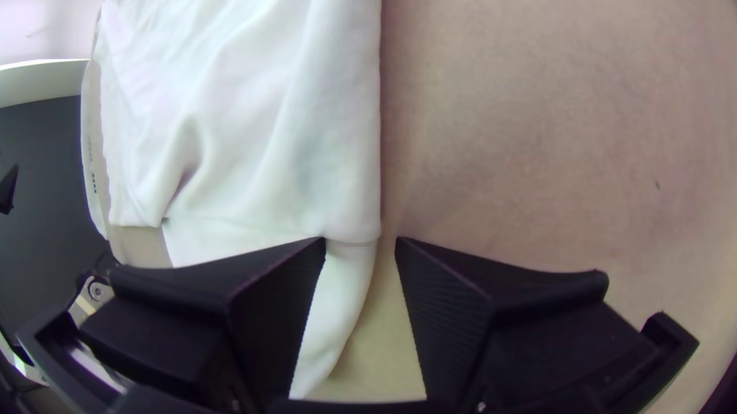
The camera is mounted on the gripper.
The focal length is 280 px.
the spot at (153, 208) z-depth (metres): 0.147
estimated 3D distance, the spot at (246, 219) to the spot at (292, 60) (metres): 0.076
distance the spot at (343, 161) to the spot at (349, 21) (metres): 0.050
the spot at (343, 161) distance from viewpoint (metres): 0.096
